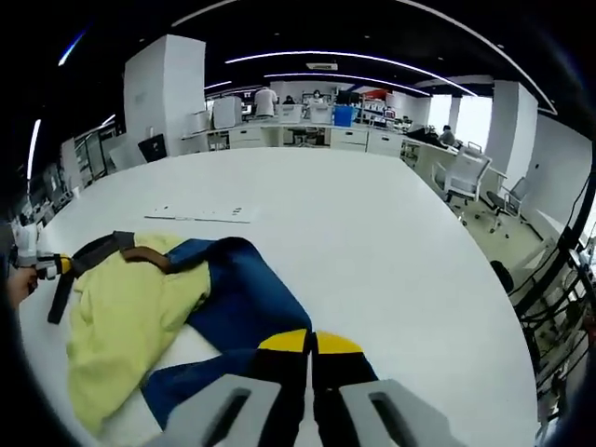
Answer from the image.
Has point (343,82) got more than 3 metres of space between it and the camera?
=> yes
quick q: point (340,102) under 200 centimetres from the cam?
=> no
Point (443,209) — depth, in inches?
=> 15.9 inches
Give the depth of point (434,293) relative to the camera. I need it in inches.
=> 8.3 inches
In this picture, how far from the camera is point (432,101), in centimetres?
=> 380.3 centimetres
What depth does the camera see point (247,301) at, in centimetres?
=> 18.6 centimetres
